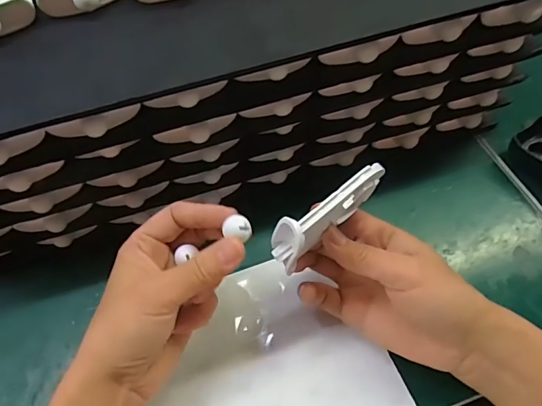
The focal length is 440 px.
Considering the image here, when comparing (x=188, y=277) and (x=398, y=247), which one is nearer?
(x=188, y=277)

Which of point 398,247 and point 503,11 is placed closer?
point 398,247

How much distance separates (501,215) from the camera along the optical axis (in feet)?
1.204

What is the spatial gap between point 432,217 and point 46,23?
0.320 meters

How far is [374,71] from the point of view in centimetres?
32.3

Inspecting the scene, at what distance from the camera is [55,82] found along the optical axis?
25.1 cm

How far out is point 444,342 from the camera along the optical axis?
0.260m

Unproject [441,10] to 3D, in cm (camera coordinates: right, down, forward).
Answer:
(10.4, -11.8, 28.1)

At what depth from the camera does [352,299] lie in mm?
297

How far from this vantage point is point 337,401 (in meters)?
0.285

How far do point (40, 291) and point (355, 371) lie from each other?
243 mm

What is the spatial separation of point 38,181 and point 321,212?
0.188 metres

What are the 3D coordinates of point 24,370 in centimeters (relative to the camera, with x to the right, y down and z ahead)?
(-17.6, 12.0, 29.8)

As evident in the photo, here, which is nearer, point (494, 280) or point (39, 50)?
point (39, 50)

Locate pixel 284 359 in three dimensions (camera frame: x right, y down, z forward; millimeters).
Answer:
(9, 110, 303)

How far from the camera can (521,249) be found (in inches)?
13.67

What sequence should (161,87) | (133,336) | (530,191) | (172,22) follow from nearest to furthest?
(133,336)
(161,87)
(172,22)
(530,191)

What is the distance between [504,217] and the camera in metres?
0.366

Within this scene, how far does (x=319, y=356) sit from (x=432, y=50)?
226 mm

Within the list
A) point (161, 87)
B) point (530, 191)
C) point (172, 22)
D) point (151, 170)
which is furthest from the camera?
point (530, 191)

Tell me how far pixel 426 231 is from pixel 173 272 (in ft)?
0.708

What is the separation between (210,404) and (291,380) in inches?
2.23

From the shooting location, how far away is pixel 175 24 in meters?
0.283
